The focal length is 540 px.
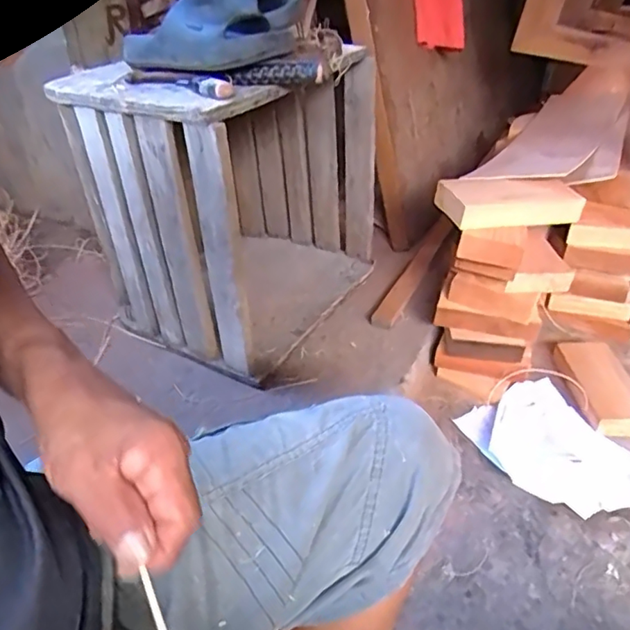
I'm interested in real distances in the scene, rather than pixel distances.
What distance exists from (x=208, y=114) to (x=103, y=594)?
540 mm

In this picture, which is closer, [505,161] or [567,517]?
[567,517]

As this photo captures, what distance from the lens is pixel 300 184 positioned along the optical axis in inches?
46.32

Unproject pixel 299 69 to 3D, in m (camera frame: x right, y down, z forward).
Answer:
(-0.021, -0.335, 0.736)

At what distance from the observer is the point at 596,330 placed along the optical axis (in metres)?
1.154

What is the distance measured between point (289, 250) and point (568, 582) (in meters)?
0.838

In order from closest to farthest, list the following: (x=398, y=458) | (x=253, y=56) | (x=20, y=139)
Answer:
(x=398, y=458), (x=253, y=56), (x=20, y=139)

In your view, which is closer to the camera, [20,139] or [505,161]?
[505,161]

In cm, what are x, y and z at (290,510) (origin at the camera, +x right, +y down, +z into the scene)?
(-1.8, 14.3, 40.0)

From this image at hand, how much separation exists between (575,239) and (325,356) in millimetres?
571

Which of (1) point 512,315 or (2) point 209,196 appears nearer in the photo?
(2) point 209,196

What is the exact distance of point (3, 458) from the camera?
0.293 meters

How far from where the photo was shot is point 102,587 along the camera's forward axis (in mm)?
336

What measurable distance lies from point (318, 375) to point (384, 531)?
512 millimetres

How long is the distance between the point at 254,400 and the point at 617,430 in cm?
62.2

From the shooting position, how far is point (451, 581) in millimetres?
736

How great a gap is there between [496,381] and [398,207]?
47.0cm

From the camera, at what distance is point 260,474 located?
41.0cm

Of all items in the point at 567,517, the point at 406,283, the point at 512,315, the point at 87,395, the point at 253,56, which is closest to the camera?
the point at 87,395

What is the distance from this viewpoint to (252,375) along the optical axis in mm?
912

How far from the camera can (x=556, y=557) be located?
2.522ft

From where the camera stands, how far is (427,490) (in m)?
0.434

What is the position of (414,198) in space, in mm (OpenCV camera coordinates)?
(237, -278, 1284)
